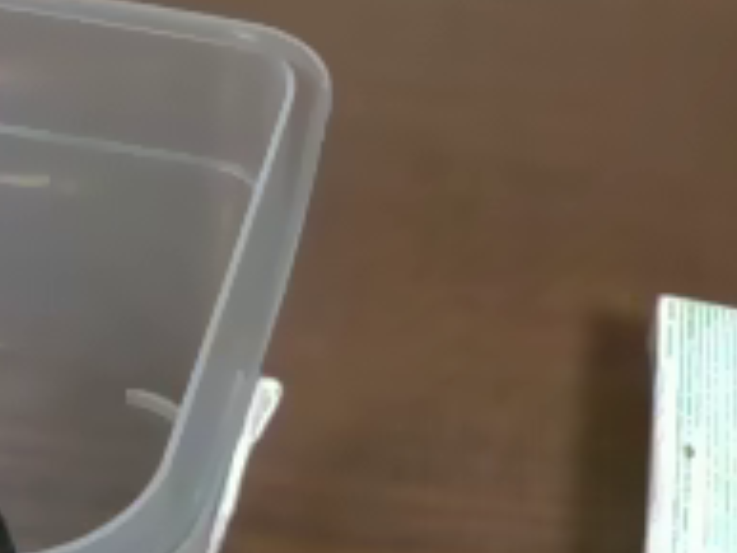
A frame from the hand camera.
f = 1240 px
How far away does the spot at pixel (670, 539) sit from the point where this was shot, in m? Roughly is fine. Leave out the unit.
0.26
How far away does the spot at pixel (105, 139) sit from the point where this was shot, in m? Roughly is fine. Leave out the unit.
0.27
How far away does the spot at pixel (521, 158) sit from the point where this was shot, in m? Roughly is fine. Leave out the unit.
0.39
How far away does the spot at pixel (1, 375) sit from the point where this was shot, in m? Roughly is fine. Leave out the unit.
0.32
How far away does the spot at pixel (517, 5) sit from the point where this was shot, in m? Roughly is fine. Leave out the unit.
0.46
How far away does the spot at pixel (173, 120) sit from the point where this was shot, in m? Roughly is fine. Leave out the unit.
0.27
